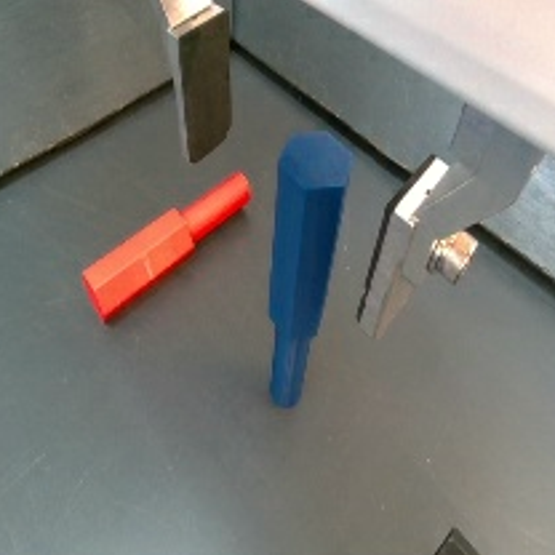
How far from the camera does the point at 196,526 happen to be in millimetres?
163

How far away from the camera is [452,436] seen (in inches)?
7.58

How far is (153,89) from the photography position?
12.16 inches

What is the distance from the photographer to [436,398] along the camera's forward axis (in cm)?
20.2

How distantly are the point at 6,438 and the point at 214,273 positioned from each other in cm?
11.6

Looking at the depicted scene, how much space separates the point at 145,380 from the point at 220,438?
4.3 cm

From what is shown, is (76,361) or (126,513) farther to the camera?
(76,361)

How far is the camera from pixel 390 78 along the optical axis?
286 millimetres

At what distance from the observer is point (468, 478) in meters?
0.183

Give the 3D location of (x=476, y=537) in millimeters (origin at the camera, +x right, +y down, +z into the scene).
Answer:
(81, 80, 171)

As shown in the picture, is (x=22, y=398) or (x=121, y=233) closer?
(x=22, y=398)

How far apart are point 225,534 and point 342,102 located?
231 millimetres

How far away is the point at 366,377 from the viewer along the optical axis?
20.5 centimetres

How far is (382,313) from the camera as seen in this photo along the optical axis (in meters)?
0.124

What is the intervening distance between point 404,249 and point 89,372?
155 millimetres

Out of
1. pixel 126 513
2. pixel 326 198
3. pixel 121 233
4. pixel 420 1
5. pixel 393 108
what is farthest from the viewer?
pixel 393 108

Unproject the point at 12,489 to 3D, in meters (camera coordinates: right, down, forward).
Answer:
(-0.110, 0.066, 0.164)

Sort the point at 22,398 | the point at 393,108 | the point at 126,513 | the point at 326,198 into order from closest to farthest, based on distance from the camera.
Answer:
1. the point at 326,198
2. the point at 126,513
3. the point at 22,398
4. the point at 393,108

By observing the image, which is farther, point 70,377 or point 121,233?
point 121,233

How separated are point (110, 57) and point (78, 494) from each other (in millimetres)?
223

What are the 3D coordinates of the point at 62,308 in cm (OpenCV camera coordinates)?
(-11.2, 1.2, 21.2)

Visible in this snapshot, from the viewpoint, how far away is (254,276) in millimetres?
233

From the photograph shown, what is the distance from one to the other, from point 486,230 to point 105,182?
0.772 ft
